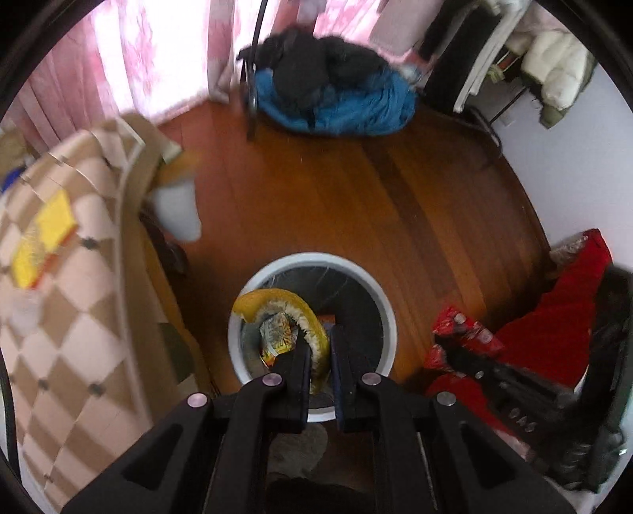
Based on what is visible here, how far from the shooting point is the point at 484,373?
0.440 feet

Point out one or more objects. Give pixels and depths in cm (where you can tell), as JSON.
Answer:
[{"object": "curved yellow peel", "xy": [296, 304]}, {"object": "yellow packet", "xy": [44, 237]}, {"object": "white-rimmed trash bin", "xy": [380, 301], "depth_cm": 37.8}, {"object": "wrapper", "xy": [463, 336]}, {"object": "checkered table", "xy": [79, 308]}]

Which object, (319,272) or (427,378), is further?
(427,378)

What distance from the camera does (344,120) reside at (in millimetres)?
682

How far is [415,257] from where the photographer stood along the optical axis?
759 millimetres

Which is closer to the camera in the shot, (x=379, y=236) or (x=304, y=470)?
(x=304, y=470)

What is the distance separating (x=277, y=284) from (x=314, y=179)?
1.526 ft

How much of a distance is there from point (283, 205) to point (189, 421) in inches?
26.59

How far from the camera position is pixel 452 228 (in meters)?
0.851

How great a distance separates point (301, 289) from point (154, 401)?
363 mm

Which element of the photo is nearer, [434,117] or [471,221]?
[471,221]

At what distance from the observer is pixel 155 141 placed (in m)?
0.266

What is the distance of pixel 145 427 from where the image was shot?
117 mm

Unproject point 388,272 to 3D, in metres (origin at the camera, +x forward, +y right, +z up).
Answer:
(0.715, 0.212, -0.010)

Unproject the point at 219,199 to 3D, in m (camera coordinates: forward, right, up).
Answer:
(0.639, -0.285, 0.201)

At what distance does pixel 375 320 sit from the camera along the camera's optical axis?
40.0 centimetres

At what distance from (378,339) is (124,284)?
36.8 centimetres

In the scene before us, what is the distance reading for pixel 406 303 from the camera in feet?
2.313
